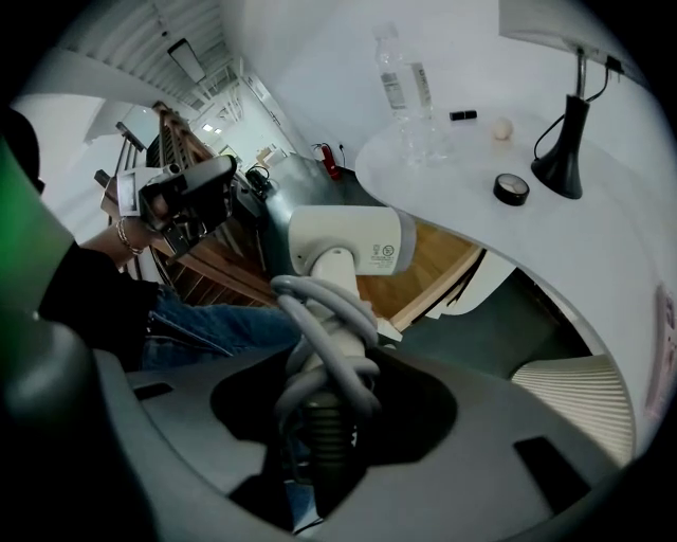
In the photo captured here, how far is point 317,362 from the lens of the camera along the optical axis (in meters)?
0.076

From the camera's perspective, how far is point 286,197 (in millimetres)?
2269

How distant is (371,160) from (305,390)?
416 millimetres

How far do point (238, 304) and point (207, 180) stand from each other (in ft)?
3.372

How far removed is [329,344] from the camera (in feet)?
0.229

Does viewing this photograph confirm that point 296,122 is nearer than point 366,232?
No

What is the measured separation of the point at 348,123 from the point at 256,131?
386.2cm

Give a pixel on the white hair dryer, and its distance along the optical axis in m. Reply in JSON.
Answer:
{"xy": [349, 241], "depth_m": 0.124}

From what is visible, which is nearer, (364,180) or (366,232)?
(366,232)

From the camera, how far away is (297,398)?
63 millimetres

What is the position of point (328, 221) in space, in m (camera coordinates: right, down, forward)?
(-0.008, -0.036, 0.123)

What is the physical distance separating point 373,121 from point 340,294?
1187 mm

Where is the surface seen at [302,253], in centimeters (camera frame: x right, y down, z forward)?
(-3.0, -1.1, 12.6)

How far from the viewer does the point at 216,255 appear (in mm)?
694

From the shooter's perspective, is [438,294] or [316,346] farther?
[438,294]

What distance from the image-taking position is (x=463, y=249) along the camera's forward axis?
1.141ft

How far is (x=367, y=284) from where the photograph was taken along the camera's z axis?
1.480ft

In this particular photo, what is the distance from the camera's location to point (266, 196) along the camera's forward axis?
2751mm
